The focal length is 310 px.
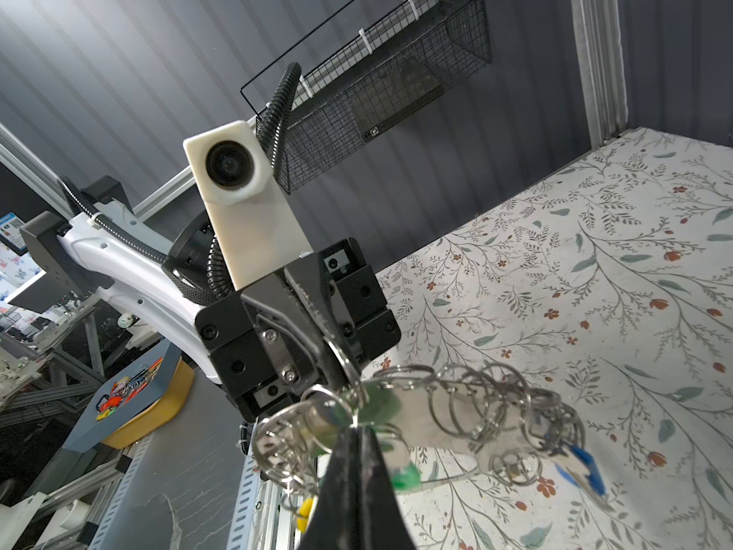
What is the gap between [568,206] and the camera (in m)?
0.540

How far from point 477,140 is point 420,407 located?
0.663m

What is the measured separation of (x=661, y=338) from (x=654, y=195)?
24.2 cm

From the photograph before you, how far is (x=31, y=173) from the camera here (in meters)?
0.575

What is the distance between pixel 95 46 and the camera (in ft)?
1.640

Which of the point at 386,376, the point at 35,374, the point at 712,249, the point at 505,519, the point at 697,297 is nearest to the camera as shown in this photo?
the point at 386,376

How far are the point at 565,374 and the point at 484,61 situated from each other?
418 millimetres

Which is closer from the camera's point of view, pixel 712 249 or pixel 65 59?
pixel 712 249

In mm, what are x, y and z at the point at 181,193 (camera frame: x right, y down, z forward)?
(-392, -161, 636)

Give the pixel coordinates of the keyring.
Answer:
(482, 404)

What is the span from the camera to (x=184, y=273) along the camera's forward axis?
0.230 metres

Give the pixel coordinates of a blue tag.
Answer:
(586,469)

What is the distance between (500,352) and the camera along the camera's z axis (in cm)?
42.2

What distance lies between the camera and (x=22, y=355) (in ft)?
7.381

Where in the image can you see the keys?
[322, 421]

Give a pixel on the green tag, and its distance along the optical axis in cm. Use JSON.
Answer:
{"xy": [381, 409], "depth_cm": 10.3}

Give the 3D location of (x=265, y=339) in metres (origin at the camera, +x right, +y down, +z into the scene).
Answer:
(-0.051, 0.030, 0.155)

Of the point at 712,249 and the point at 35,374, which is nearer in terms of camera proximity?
the point at 712,249

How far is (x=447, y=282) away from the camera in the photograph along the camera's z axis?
22.41 inches

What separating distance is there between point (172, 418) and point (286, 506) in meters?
0.475

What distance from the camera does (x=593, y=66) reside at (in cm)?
59.5
